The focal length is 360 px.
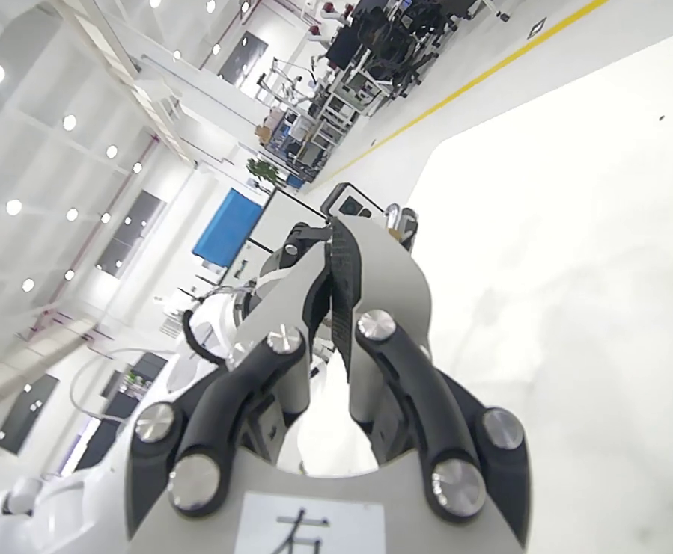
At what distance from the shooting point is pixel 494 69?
2.34 m

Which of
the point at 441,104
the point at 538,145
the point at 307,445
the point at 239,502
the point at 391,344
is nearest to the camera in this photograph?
the point at 239,502

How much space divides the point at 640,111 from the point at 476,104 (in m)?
2.41

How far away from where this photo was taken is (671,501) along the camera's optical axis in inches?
7.27

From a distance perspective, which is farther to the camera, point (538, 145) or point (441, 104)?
point (441, 104)

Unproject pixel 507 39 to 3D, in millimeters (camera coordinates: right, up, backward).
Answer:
(1213, 1672, -2360)

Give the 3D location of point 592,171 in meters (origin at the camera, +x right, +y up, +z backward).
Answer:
(0.230, 0.095, -0.318)

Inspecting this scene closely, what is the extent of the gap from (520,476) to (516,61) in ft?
8.78

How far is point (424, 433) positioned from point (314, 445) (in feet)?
1.80

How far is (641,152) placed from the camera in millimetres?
281

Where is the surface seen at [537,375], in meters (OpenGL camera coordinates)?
(0.154, -0.074, -0.288)

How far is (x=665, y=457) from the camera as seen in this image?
19.5 centimetres

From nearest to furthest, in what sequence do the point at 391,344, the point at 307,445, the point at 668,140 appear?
the point at 391,344 < the point at 668,140 < the point at 307,445

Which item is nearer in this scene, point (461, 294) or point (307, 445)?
point (461, 294)

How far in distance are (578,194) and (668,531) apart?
0.836 ft

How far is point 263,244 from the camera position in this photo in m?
2.19

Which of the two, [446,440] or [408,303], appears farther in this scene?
[408,303]

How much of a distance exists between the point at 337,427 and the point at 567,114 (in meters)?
0.49

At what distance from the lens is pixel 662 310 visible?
0.23 metres

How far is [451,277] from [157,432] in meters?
0.41

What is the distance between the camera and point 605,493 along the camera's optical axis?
0.21m

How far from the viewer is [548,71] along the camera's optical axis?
1750 mm

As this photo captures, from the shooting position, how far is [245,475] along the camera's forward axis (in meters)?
0.07
